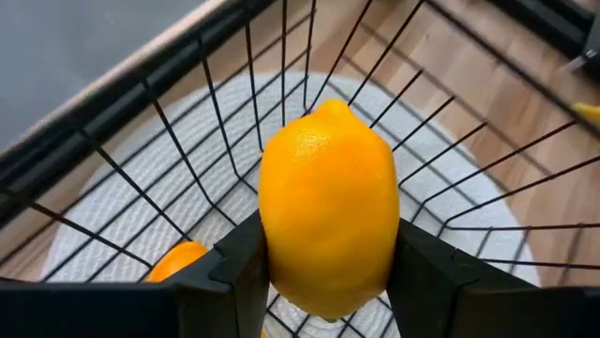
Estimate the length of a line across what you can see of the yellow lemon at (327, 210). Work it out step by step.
Actual span ≈ 4.0 cm
Opposite edges: (262, 221), (399, 200)
Apparent span = √((399 - 262)² + (221 - 200)²) = 139 px
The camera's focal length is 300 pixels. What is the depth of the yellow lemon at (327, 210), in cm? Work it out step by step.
Distance = focal length · actual span / apparent span = 300 · 4.0 / 139 = 8.6 cm
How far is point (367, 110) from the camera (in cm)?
28.2
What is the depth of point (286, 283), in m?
0.090
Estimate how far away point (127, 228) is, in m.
0.207
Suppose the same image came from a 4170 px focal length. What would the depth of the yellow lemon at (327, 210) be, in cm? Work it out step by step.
Distance = focal length · actual span / apparent span = 4170 · 4.0 / 139 = 120.0 cm
